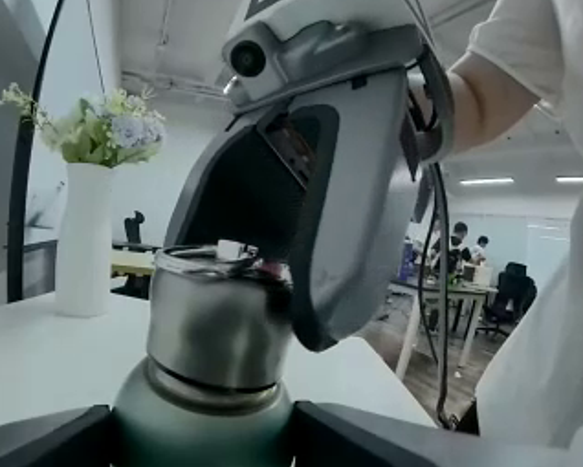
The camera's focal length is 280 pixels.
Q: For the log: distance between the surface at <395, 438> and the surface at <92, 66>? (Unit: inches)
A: 61.5
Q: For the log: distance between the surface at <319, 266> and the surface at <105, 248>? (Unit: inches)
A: 16.7
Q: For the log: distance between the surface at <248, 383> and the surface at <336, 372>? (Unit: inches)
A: 12.2
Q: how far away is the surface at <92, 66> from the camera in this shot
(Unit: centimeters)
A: 98.8
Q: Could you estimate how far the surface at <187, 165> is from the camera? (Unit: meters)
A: 4.668
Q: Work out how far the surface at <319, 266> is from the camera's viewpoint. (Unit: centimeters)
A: 7.2
